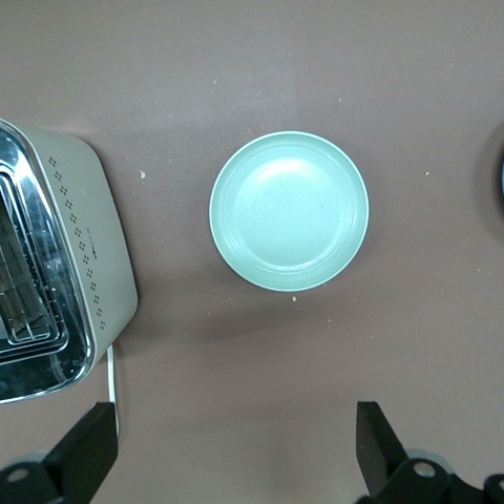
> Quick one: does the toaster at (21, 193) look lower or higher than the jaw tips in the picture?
Higher.
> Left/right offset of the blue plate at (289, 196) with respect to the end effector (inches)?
Right: 1.7in.
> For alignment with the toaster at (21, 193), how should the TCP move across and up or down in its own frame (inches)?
Left: 7.5in / up: 3.9in.
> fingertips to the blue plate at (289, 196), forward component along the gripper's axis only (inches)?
14.4in.
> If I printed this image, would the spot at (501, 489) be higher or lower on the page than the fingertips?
Lower.
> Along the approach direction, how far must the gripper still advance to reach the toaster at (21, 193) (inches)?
7.0in.
